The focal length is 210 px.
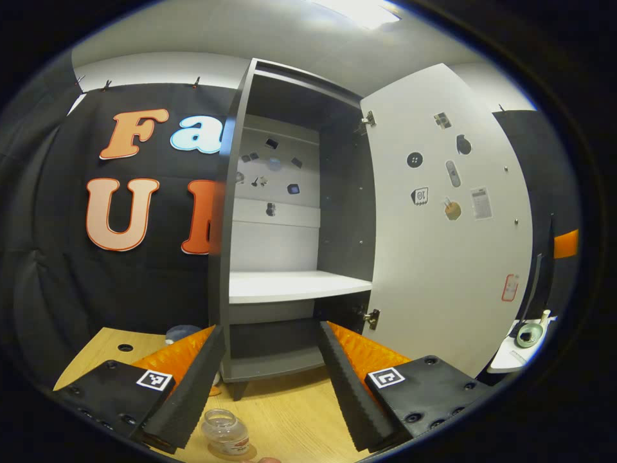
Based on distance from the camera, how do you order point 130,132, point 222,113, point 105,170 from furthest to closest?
point 222,113, point 130,132, point 105,170

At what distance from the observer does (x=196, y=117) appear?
0.66 metres

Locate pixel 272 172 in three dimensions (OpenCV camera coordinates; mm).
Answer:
(-110, -214, 622)

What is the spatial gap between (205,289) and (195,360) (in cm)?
62.9

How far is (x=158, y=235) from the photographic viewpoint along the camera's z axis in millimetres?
546

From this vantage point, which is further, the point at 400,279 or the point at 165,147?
the point at 165,147

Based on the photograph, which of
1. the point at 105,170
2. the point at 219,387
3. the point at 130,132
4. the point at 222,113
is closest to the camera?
the point at 219,387

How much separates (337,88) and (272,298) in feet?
2.08

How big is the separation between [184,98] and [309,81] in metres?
0.66

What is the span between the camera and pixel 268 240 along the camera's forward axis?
599 mm

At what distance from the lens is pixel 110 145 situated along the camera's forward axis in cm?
44.6

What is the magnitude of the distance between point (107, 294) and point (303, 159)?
0.92 metres

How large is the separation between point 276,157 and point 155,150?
47.6 centimetres

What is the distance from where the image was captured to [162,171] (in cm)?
57.1

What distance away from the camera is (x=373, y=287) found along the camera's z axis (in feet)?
1.47

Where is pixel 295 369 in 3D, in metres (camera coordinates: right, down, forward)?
(-0.009, 0.326, 0.339)

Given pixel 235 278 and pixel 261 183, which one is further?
pixel 261 183

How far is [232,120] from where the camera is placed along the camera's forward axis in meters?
0.34

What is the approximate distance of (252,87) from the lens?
1.326 ft

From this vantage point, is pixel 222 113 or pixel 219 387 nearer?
pixel 219 387

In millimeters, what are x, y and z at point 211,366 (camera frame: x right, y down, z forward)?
(-54, 96, 90)

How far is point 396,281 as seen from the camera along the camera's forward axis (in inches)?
15.53

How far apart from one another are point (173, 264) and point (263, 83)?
687mm
